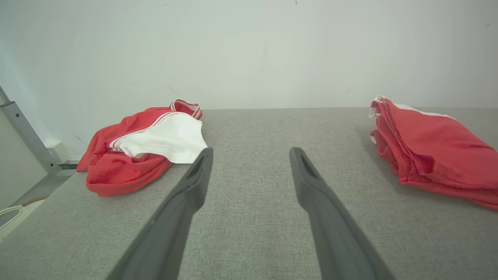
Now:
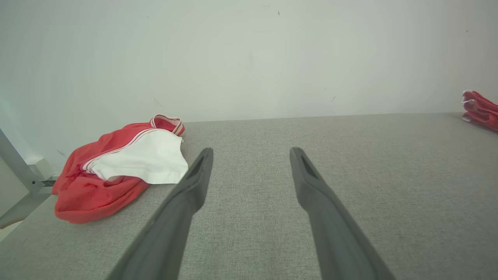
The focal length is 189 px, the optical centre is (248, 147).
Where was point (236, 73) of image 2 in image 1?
[251, 62]
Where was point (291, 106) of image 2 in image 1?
[305, 97]
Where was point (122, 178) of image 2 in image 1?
[148, 155]
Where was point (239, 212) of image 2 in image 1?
[259, 191]
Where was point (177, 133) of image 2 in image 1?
[196, 117]
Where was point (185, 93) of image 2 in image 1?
[200, 81]
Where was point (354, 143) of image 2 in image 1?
[370, 132]
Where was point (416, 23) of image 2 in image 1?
[437, 16]
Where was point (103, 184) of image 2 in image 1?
[131, 160]
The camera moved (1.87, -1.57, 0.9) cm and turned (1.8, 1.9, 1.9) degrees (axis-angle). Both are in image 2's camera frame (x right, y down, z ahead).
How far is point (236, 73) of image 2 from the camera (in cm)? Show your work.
Same point in image 1: (251, 62)
Lens distortion: small
Corrected for the turn = (251, 62) rotated by (-1.8, -1.9, -1.9) degrees = (242, 69)
Shift in x = 242 - 236 = 6 px, too small to triangulate
Estimated depth ~ 56.9 cm
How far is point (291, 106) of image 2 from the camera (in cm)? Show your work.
Same point in image 1: (305, 97)
Lens distortion: small
Corrected for the turn = (305, 97) rotated by (-1.8, -1.9, -1.9) degrees = (296, 102)
Shift in x = 296 - 291 = 5 px, too small to triangulate
Estimated depth ~ 61.8 cm
